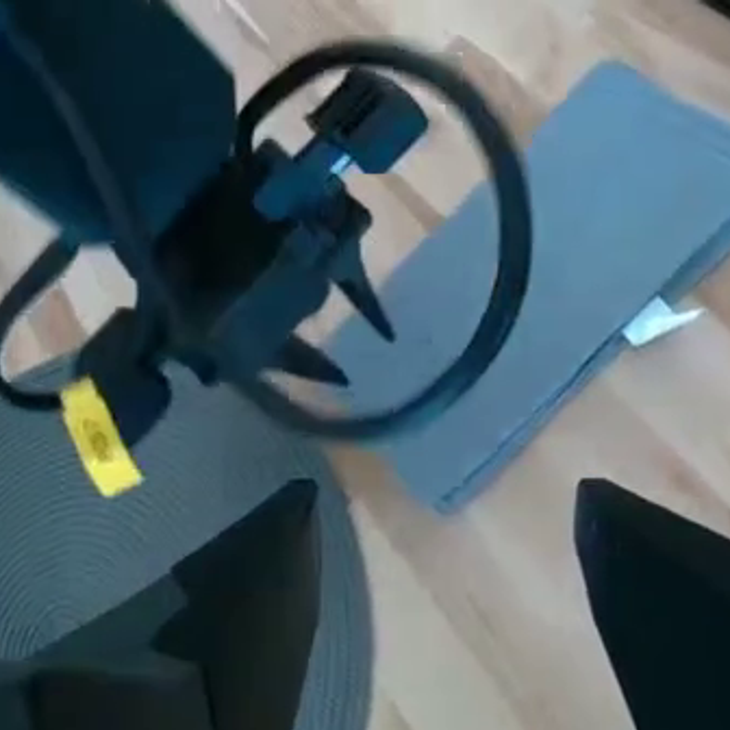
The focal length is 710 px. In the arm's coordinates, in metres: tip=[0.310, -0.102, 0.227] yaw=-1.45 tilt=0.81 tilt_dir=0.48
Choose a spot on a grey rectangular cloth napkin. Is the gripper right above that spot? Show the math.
Grey rectangular cloth napkin: at (650, 172)
Spot straight below the gripper: (594, 621)
Error right in the image ~ 0.051 m
Error up in the image ~ 0.213 m
Image right, in the arm's axes = (cos(yaw), sin(yaw)) = (cos(-1.45), sin(-1.45)) = (0.121, -0.993)
Image up, in the arm's axes = (-sin(yaw), cos(yaw)) = (0.993, 0.121)
Move = error right * image right + error up * image up = 0.051 * (0.121, -0.993) + 0.213 * (0.993, 0.121) = (0.218, -0.025) m
Target = tip + move = (0.310, -0.102) + (0.218, -0.025) = (0.528, -0.127) m
Distance to move = sqrt(0.218**2 + (-0.025)**2) = 0.219 m
Lined up (within 0.02 m)? 0.219 >= 0.02, so no
